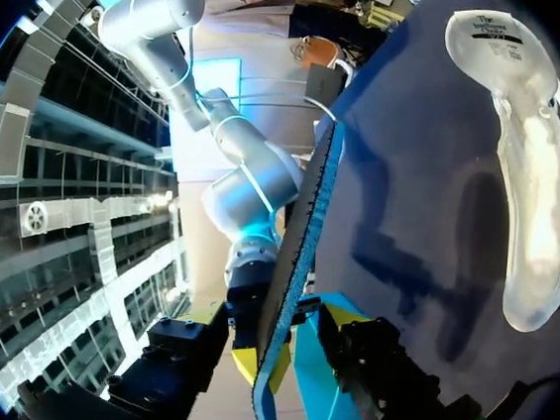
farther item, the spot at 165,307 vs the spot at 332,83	the spot at 165,307
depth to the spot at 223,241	7.6 feet
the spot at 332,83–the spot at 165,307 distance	23.1 feet
